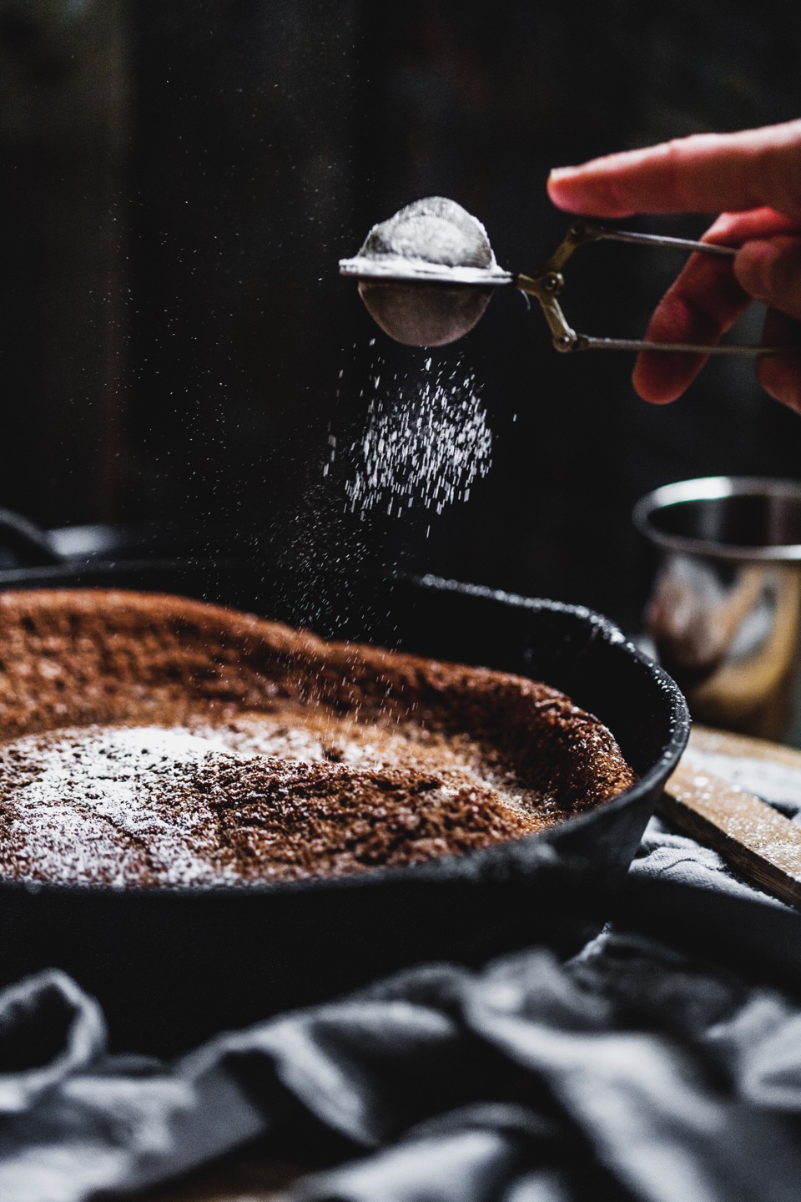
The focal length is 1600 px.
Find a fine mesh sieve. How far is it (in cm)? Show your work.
Pixel: (465, 272)
Edge pixels: (339, 265), (789, 347)
Apparent span = √((789 - 339)² + (347 - 265)²) = 457 px
Physical span ≈ 12.8 cm
Depth = focal length × physical span / apparent span = 1600 × 12.8 / 457 = 44.8 cm
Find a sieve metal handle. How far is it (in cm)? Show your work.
Pixel: (587, 341)
Edge pixels: (516, 276), (796, 349)
Apparent span = √((796 - 516)² + (349 - 276)²) = 289 px
Physical span ≈ 8.1 cm
Depth = focal length × physical span / apparent span = 1600 × 8.1 / 289 = 44.8 cm
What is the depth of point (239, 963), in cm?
35.5
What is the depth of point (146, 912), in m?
0.346
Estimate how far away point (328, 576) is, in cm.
56.1
